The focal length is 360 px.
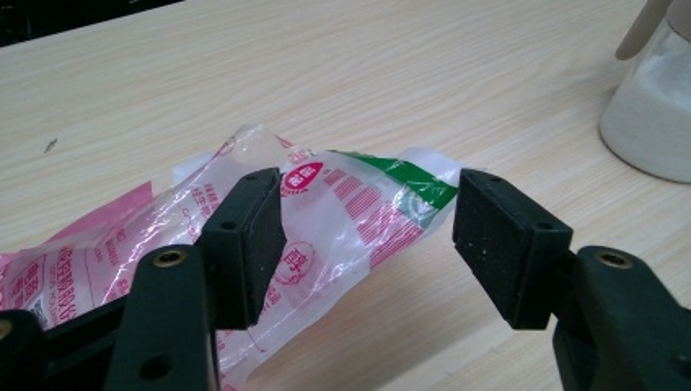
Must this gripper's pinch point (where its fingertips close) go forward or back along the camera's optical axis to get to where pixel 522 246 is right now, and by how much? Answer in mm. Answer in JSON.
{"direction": "back", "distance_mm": 35}

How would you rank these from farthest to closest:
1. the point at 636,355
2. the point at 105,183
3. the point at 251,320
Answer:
the point at 105,183 → the point at 251,320 → the point at 636,355

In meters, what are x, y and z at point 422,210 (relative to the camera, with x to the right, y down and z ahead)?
(0.031, 0.006, 0.144)

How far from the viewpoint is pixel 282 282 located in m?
0.142

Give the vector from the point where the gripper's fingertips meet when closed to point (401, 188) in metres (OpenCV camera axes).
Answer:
(0.014, -0.005, 0.040)

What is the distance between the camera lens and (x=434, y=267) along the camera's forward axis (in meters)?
0.188

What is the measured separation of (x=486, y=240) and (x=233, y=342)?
0.315ft

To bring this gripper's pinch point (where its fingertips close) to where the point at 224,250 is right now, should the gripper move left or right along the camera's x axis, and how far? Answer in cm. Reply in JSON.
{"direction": "left", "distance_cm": 3.6}

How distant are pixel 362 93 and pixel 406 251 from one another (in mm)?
149

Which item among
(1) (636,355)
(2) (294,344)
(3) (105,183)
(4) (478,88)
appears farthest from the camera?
(4) (478,88)

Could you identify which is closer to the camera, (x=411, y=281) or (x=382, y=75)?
(x=411, y=281)

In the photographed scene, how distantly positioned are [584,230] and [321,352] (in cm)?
15.7

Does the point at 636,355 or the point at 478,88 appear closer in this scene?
the point at 636,355

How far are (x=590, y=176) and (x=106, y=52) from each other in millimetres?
445

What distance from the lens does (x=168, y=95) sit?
305 mm

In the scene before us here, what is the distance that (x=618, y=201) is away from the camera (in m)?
0.207

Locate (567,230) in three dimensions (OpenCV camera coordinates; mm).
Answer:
(47, 7, 74)

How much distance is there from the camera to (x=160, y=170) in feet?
0.813

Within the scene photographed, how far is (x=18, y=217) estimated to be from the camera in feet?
0.752

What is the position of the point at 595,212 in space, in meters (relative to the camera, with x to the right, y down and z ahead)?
(0.145, 0.010, 0.203)

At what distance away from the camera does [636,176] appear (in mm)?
217

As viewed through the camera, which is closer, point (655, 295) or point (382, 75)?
point (655, 295)

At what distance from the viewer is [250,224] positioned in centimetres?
7.9

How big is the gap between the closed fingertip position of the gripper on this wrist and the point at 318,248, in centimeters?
4.4

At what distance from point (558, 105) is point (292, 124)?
201mm

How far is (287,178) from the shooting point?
191mm

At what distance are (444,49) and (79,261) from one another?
0.313m
